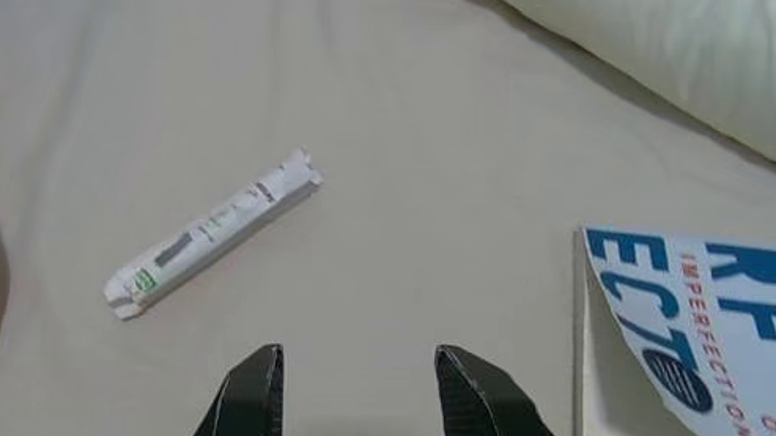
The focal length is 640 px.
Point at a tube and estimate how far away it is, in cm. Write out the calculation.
Location: (213, 232)
Opposite edges: (109, 305), (312, 165)
Size in pixels = √((312 - 109)² + (305 - 165)²) = 247 px
Real size ≈ 14.7 cm
Distance = focal length × real size / size in pixels = 640 × 14.7 / 247 = 38.1 cm
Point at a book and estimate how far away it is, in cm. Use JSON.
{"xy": [696, 369], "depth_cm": 28.9}
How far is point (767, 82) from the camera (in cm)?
34.4
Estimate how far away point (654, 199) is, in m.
0.374
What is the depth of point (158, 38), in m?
0.481
